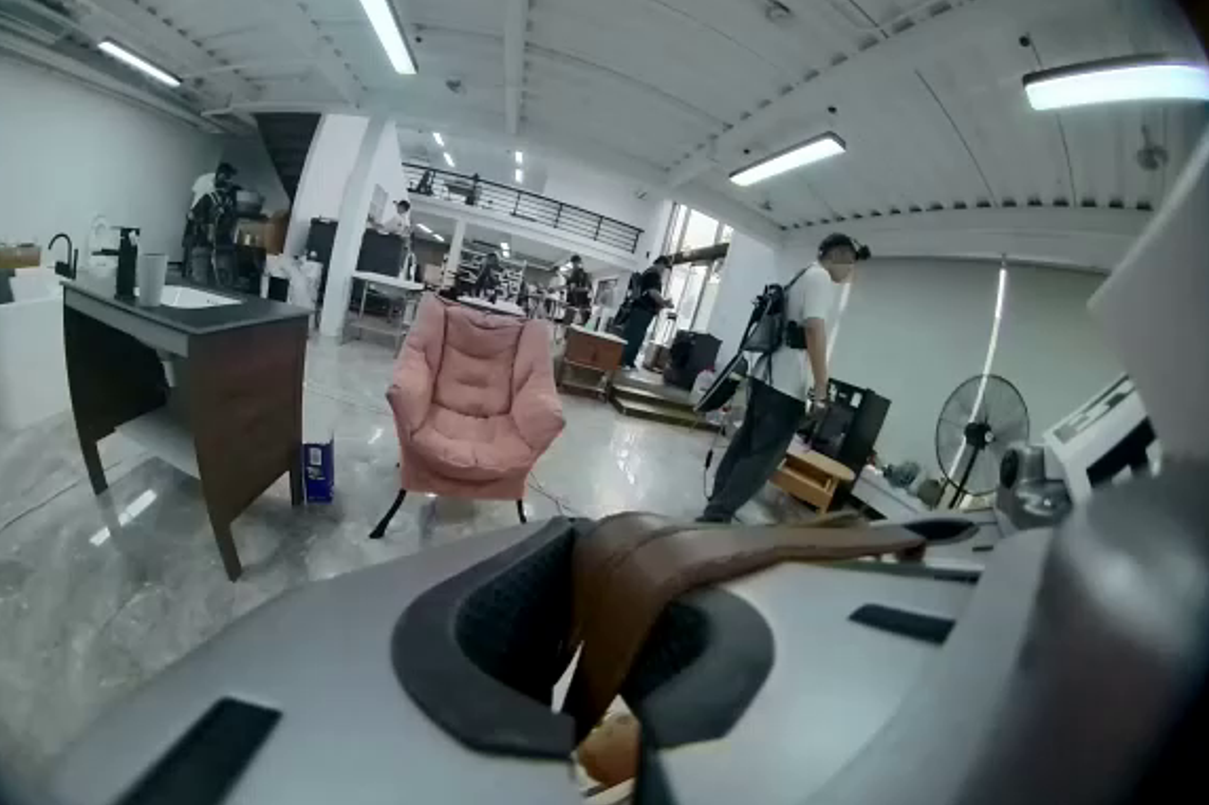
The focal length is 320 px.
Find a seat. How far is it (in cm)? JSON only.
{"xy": [474, 404], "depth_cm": 133.3}
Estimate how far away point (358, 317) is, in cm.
330.2
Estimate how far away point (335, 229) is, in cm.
302.6
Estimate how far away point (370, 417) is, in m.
1.80
